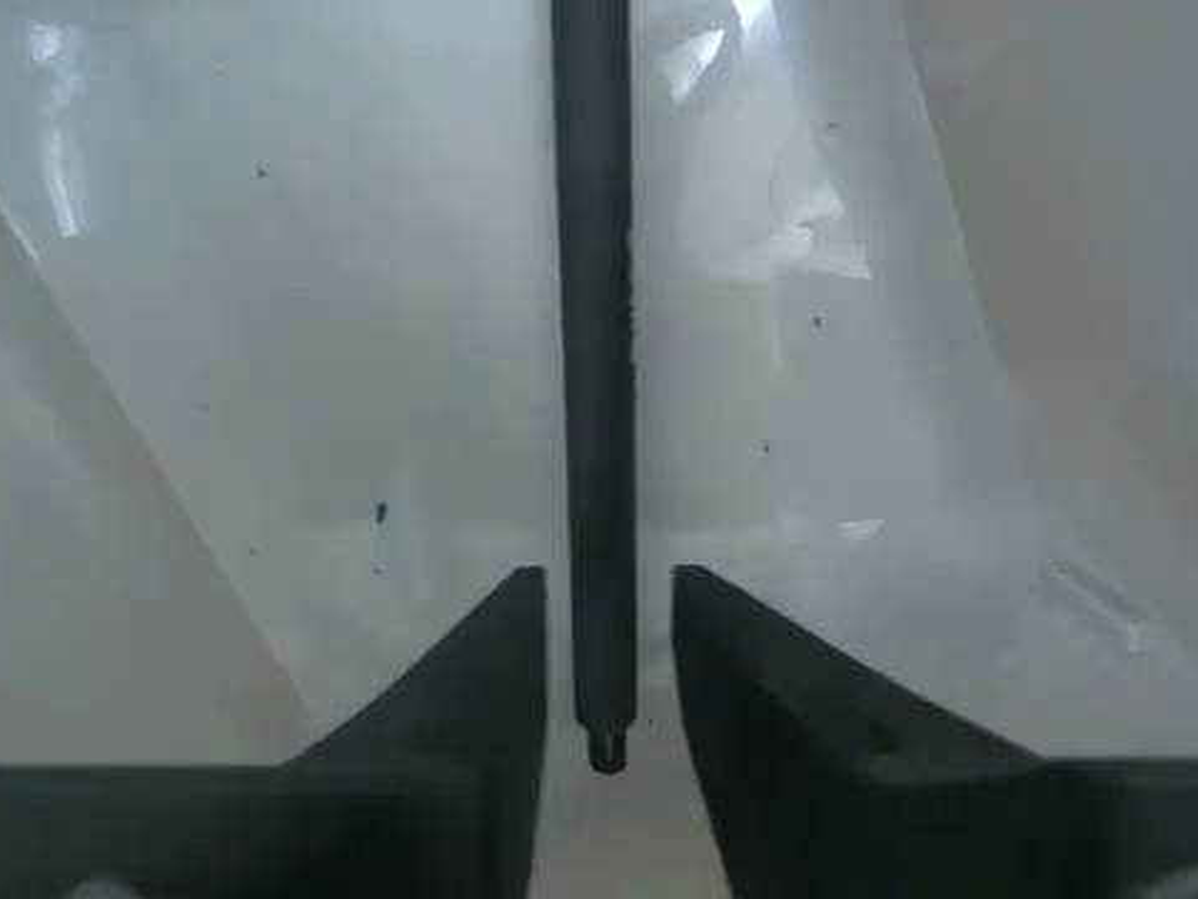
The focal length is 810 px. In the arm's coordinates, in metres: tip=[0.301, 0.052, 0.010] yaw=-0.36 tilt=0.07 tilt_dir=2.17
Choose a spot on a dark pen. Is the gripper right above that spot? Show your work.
Dark pen: pixel (590, 375)
Where the gripper would land: (607, 555)
Error right in the picture: about -0.003 m
Error up in the picture: about 0.027 m
Picture right, in the arm's axes = (cos(yaw), sin(yaw)) = (cos(-0.36), sin(-0.36)) = (0.936, -0.352)
Picture up, in the arm's axes = (-sin(yaw), cos(yaw)) = (0.352, 0.936)
Move = error right * picture right + error up * picture up = -0.003 * (0.936, -0.352) + 0.027 * (0.352, 0.936) = (0.007, 0.026) m
New position = tip + move = (0.301, 0.052) + (0.007, 0.026) = (0.308, 0.078) m
Distance to move = sqrt(0.007^2 + 0.026^2) = 0.027 m
Lined up (within 0.02 m)? 0.027 >= 0.02, so no
